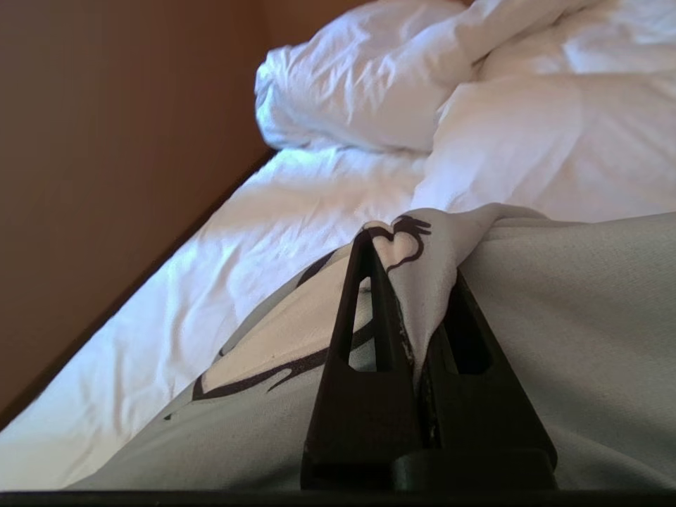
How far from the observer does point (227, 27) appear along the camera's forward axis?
212.4 cm

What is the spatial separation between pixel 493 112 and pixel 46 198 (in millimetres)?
1362

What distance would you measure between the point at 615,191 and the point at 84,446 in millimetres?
805

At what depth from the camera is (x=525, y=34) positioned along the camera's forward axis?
1117 millimetres

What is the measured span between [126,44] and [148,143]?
350 mm

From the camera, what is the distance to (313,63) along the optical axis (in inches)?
39.11

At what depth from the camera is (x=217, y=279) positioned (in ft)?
2.601

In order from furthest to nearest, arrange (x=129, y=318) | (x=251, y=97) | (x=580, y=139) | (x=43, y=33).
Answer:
(x=251, y=97)
(x=43, y=33)
(x=129, y=318)
(x=580, y=139)

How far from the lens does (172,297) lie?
777 mm

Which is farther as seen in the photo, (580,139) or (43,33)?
(43,33)

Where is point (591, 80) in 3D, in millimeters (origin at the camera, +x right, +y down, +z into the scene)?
(425, -290, 731)

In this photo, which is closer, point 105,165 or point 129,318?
point 129,318

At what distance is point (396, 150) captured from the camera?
1032 mm

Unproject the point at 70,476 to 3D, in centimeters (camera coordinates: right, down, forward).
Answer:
(-32.3, 27.0, 56.4)

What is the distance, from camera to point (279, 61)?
1024 millimetres

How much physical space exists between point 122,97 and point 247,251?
3.831 feet

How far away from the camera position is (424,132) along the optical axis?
3.153 ft

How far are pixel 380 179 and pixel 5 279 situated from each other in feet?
3.783

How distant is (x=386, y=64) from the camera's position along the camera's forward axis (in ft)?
3.151

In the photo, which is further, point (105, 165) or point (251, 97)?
point (251, 97)

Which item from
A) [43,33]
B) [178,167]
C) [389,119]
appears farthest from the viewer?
[178,167]

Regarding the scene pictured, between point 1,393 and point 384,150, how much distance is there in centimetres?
131.7

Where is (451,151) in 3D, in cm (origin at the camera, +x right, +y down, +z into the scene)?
(19.7, -17.7, 77.8)
